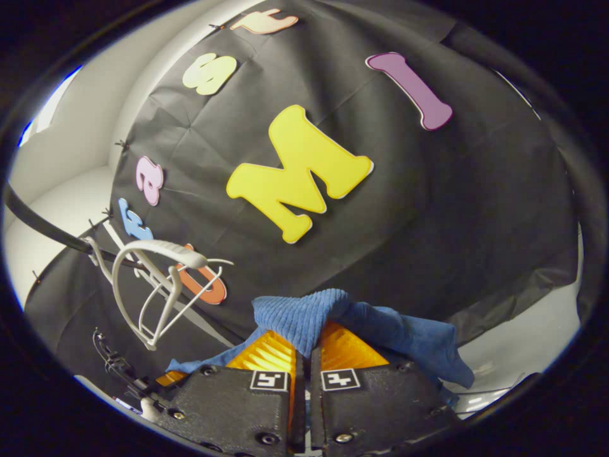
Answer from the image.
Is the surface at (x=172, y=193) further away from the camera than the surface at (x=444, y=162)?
Yes.
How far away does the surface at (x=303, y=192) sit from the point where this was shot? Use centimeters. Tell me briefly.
Measured from the camera, the surface at (x=303, y=192) is 52.0 cm away.
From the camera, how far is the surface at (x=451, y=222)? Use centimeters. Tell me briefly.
Along the camera's viewing axis, the surface at (x=451, y=222) is 45.3 cm out.
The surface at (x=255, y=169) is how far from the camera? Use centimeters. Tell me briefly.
From the lens, the surface at (x=255, y=169) is about 53.3 cm away.
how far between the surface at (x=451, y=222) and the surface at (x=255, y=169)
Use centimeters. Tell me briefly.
The real-world distance between the surface at (x=451, y=222) and the surface at (x=255, y=169) is approximately 56.8 cm.
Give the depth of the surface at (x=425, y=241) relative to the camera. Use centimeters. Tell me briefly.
The distance from the camera to the surface at (x=425, y=241) is 48.8 cm.
